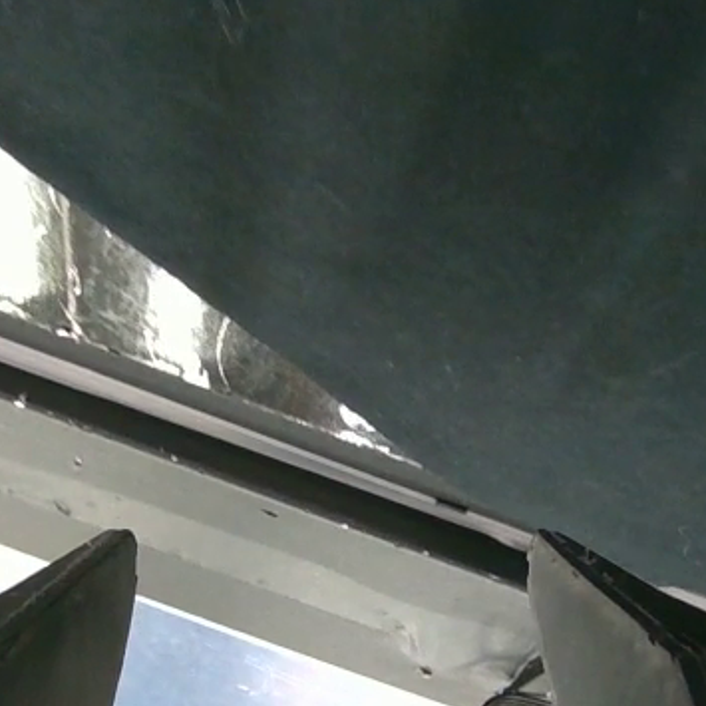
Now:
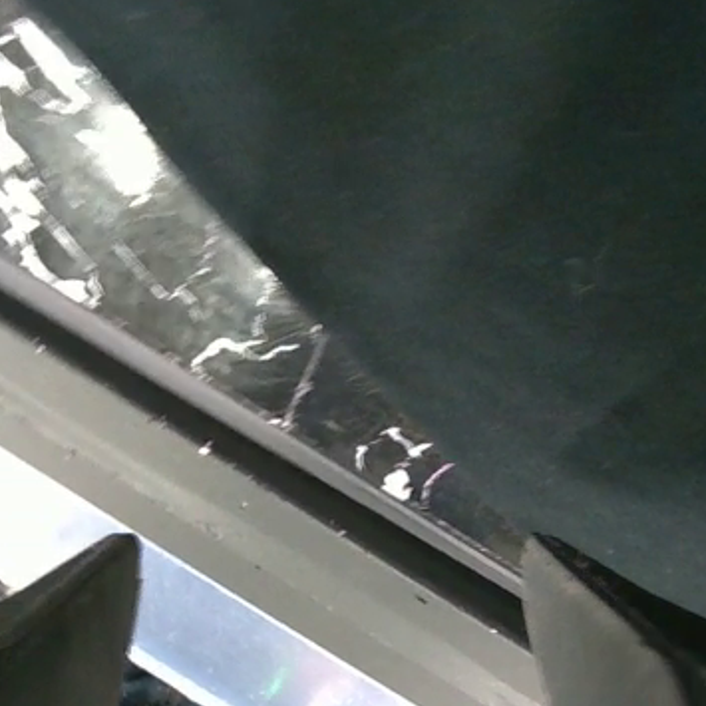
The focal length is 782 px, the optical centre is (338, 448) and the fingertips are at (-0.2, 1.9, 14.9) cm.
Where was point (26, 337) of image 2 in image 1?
out of view
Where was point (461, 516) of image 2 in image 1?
[260, 386]
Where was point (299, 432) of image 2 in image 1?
[89, 336]
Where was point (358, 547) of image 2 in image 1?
[195, 471]
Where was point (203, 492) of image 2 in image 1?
[38, 460]
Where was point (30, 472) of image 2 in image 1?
out of view
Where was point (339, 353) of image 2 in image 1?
[83, 218]
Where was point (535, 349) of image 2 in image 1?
[232, 130]
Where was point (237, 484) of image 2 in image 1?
[64, 436]
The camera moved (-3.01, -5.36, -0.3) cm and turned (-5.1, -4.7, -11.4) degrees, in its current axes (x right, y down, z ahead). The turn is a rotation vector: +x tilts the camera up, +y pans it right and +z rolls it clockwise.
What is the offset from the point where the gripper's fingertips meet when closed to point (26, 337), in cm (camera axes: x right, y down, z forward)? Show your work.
Same point in image 1: out of view, so can't triangulate
Estimated depth ≈ 24.9 cm
Right of the camera = (x − centre x) × depth / focal length = (26 − 338) × 24.9 / 782 = -9.9 cm
Down from the camera = (y − centre y) × depth / focal length = (337 − 448) × 24.9 / 782 = -3.5 cm
Offset = (right, down, depth) − fingertips = (-9.9, -3.5, 24.9) − (-0.2, 1.9, 14.9) = (-9.7, -5.4, 10.0) cm
Between the fingers? no
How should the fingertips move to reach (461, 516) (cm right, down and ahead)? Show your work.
Same point in image 1: (260, 386)
Lens distortion: small
Without the rotation = (260, 386) rotated by (5.1, 4.7, 11.4) degrees = (344, 308)
Parallax in y = 308 − 516 = -208 px
Pixels from centre = 308 − 448 = -140 px
Depth = (focal length × move down − pixels from centre × move ahead) / parallax = (782 × (-5.36) − (-140) × (-0.3)) / (-208) = (-4191.52 − 42) / (-208) = -4233.52 / (-208) = 20.4 cm
Right of the camera = (x − centre x) × depth / focal length = (461 − 338) × 20.4 / 782 = 3.2 cm
Down from the camera = (y − centre y) × depth / focal length = (516 − 448) × 20.4 / 782 = 1.8 cm
Offset = (right, down, depth) − fingertips = (3.2, 1.8, 20.4) − (-0.2, 1.9, 14.9) = (3.4, -0.1, 5.5) cm
Between the fingers? no
